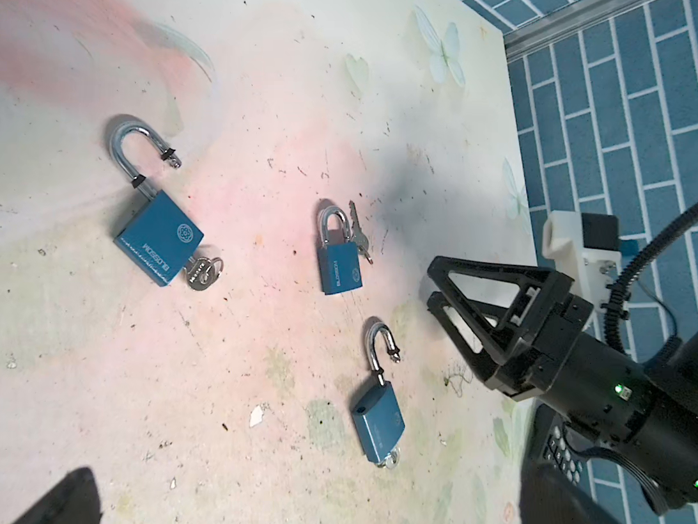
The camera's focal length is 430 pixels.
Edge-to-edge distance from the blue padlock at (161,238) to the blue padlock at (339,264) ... 106 mm
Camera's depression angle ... 41 deg
